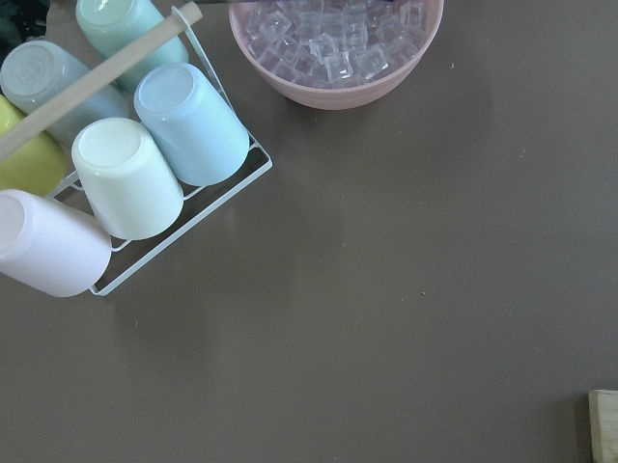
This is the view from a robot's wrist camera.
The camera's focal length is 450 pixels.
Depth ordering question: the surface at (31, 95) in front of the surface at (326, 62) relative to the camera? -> yes
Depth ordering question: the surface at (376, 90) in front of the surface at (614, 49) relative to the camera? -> yes
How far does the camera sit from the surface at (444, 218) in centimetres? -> I'd say 40.3 centimetres.
